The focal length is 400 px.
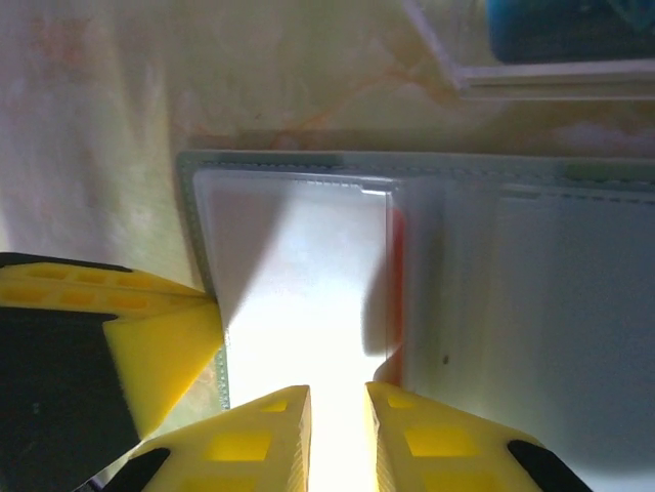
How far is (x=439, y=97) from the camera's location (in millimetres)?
76

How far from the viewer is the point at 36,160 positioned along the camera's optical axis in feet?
0.639

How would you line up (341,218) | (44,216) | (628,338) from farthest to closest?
(44,216) > (341,218) > (628,338)

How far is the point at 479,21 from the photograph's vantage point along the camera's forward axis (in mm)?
68

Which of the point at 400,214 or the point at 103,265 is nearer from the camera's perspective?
the point at 400,214

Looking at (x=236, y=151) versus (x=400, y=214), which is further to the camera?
(x=236, y=151)

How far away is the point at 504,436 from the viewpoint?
0.213 feet

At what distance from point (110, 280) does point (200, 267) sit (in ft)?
0.092

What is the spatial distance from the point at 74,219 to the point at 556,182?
0.661 ft

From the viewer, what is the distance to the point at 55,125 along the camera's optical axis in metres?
0.172

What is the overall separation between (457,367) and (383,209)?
0.038m

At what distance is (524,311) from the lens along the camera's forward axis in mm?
75

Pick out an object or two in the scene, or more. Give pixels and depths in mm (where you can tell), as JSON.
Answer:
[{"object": "bright sleeve", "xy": [297, 287], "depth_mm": 106}, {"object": "credit cards", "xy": [397, 268], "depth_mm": 87}, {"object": "clear plastic tray", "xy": [533, 60]}]

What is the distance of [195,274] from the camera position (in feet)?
0.463

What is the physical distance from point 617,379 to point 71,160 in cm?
20.3

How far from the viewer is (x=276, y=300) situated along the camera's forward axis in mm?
112

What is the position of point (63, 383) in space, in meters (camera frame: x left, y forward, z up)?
(0.063, 0.094, -0.033)

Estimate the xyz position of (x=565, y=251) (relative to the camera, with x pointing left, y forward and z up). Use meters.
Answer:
(-0.040, 0.068, -0.001)
